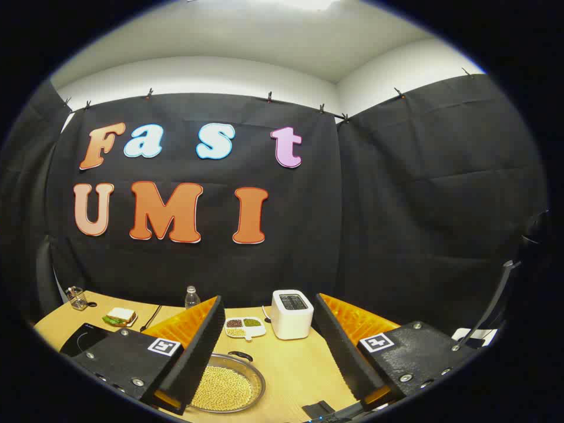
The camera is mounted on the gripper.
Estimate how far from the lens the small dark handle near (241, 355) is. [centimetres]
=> 39.1 centimetres.
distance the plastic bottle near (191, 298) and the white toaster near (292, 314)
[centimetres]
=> 33.8 centimetres.
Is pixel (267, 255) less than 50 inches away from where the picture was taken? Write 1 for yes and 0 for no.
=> 1
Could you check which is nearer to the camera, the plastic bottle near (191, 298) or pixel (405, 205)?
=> The plastic bottle near (191, 298).
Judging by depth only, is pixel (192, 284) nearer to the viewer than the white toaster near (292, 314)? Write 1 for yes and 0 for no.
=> 0
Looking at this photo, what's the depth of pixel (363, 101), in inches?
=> 52.8 inches.
